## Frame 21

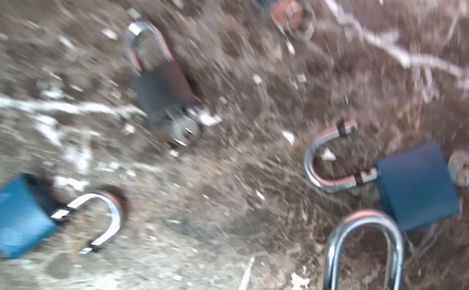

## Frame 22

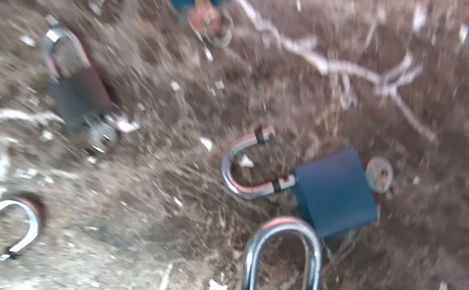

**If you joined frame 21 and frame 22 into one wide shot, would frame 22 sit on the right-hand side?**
Yes.

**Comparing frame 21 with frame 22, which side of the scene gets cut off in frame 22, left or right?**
Left.

